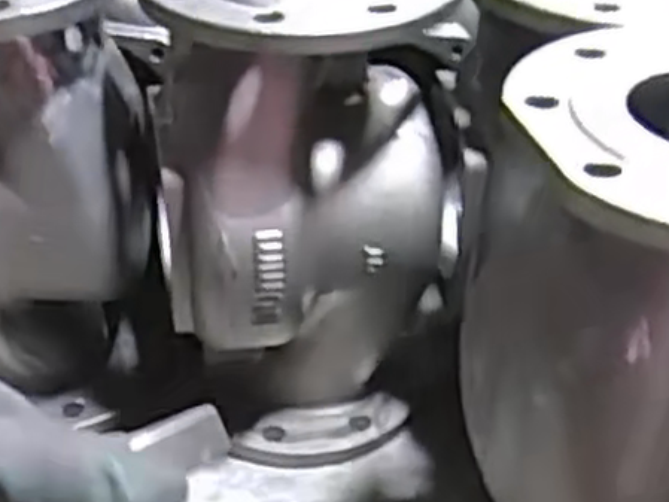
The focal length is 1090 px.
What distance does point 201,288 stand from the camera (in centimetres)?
75.2

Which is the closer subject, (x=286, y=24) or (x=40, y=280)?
(x=286, y=24)

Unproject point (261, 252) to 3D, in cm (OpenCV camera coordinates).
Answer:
(-4.9, 0.1, 72.4)

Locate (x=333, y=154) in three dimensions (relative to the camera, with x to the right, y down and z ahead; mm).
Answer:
(-1, -65, 747)

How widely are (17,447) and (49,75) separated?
0.494 meters

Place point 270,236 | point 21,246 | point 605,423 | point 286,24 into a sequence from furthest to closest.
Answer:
1. point 21,246
2. point 270,236
3. point 286,24
4. point 605,423

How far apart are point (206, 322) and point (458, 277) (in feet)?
0.629

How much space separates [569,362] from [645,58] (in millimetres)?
181

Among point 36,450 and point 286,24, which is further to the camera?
point 286,24

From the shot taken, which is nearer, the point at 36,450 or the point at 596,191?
the point at 36,450

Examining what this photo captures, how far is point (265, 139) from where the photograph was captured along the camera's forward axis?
2.419 ft

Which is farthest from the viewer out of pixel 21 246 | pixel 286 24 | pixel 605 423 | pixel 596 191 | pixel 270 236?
pixel 21 246

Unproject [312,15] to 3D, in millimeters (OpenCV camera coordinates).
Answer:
(-14, -141, 663)

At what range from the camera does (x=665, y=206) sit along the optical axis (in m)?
0.490

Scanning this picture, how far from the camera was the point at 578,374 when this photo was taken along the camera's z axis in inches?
21.70

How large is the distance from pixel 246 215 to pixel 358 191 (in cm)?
8.2

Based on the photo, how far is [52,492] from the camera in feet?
0.903

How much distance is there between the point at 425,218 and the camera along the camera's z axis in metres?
0.787

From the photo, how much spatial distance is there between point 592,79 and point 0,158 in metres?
0.405

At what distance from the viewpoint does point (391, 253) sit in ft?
2.566

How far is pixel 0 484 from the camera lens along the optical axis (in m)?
0.267

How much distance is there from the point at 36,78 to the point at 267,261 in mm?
195

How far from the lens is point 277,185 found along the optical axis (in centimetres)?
70.7
